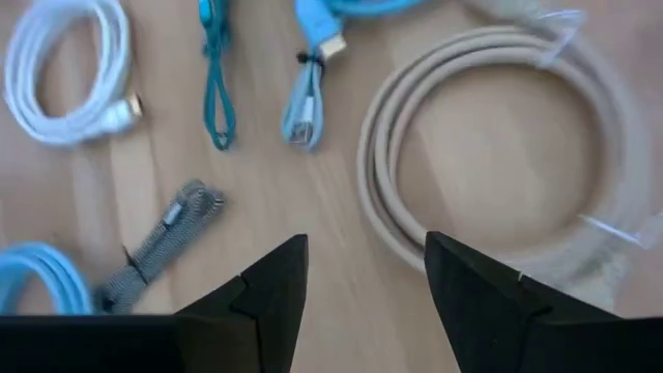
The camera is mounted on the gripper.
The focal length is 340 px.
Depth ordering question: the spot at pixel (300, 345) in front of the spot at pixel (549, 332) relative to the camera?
no
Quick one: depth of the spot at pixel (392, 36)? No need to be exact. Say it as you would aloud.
twenty centimetres
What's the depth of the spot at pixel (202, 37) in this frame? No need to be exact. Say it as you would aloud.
twenty-six centimetres
